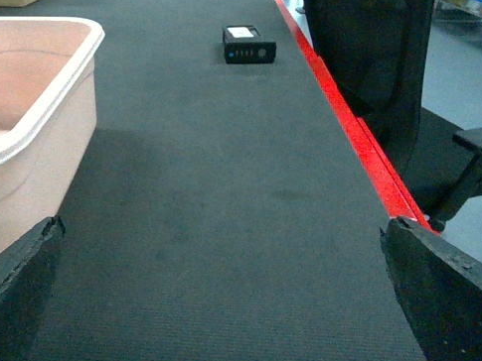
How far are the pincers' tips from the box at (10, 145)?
About 7.8 inches.
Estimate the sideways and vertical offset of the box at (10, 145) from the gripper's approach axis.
4.9 inches left, then 2.4 inches down.
